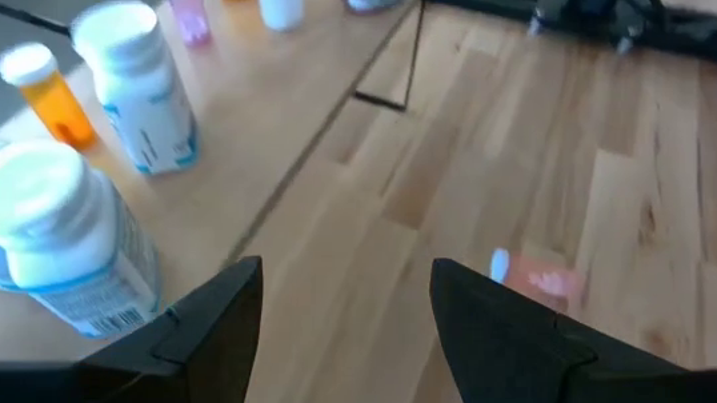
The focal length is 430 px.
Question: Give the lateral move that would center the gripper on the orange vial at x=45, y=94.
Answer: 6.3 inches to the left or so.

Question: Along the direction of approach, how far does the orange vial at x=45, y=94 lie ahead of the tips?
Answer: 5.8 inches or so.

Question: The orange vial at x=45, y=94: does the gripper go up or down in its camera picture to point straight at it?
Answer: Up, in the image.

